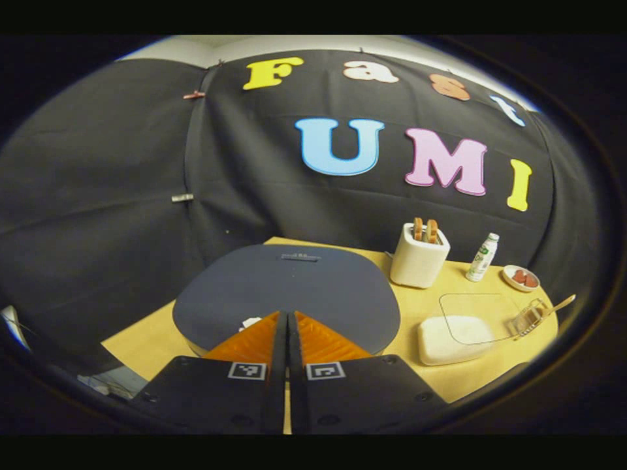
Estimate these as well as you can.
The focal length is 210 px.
Find the distance between the rice cooker located at <286, 294> and the camera. 7.1 inches
Could you estimate how far the point at <345, 134> is from the camera? 27.3 inches
How far does the camera sit from the point at <375, 157>? 28.1 inches
Can you tell how far the point at <438, 254> is from the camera? 19.1 inches
